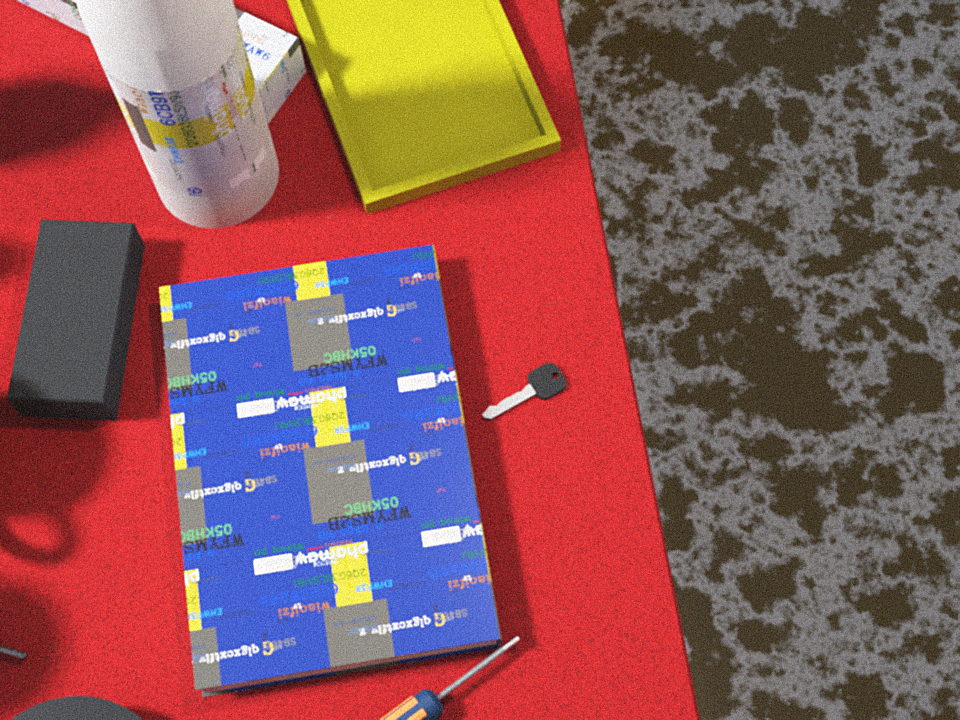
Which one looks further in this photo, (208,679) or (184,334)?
(184,334)

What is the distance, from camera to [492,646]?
2.703 feet

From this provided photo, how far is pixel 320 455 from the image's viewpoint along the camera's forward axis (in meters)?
0.848

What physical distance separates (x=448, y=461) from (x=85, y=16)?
0.991 ft

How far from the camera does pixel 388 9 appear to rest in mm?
988

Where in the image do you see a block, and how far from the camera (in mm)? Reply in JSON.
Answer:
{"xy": [77, 320], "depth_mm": 874}

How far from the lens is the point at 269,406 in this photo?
0.861 meters

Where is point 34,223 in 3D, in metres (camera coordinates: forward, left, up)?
(0.935, 0.273, 0.084)

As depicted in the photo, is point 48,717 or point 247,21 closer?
point 48,717

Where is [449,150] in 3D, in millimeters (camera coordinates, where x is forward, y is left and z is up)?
(945, 19, 130)

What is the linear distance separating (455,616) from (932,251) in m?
1.241

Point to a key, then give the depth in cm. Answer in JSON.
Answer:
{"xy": [536, 387], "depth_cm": 88.0}

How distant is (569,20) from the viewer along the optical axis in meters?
2.027

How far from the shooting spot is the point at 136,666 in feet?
2.708

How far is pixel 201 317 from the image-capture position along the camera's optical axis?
34.78 inches

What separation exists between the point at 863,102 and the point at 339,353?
50.34 inches

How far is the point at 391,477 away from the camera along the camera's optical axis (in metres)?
0.842

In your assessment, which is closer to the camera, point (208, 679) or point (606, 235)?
point (208, 679)

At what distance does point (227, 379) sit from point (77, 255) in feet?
0.390
